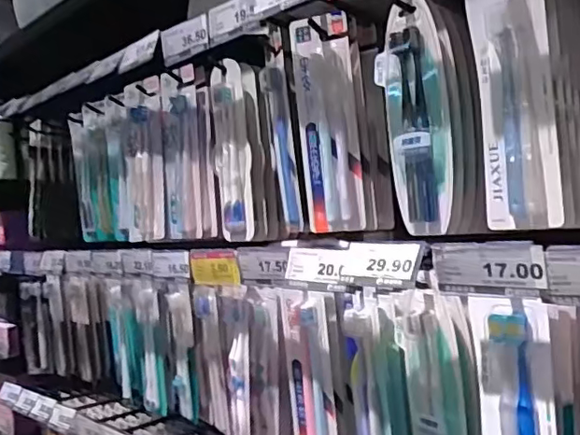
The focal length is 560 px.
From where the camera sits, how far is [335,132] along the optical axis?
60.9cm

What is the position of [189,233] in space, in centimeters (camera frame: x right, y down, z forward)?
(-14.2, 2.3, 79.3)

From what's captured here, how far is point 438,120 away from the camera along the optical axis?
0.542m

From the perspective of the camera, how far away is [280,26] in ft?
2.136

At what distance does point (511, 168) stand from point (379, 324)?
8.24 inches

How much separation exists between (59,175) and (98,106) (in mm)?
303

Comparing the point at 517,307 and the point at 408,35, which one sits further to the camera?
the point at 408,35

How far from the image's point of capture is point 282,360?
70.8 cm

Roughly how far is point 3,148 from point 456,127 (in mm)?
1053

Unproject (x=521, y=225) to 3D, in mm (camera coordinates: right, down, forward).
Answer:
(205, 7, 501)

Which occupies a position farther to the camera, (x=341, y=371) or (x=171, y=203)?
(x=171, y=203)

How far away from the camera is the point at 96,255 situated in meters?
0.908

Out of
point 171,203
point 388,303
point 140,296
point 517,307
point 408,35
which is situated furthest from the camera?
point 140,296

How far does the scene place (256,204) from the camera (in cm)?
73.0

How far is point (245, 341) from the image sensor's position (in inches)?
27.31

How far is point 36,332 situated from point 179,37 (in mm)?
818

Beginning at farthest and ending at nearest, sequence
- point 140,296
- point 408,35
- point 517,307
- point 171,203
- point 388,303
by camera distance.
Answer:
point 140,296 → point 171,203 → point 388,303 → point 408,35 → point 517,307

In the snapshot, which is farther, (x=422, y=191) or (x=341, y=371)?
(x=341, y=371)

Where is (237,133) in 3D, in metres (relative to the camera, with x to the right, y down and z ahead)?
(-0.068, -0.110, 0.735)

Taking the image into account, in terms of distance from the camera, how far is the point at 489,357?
49.8 cm

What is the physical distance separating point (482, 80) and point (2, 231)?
1.113 metres

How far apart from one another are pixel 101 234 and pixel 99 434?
32.9 cm

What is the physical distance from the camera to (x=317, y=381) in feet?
2.175
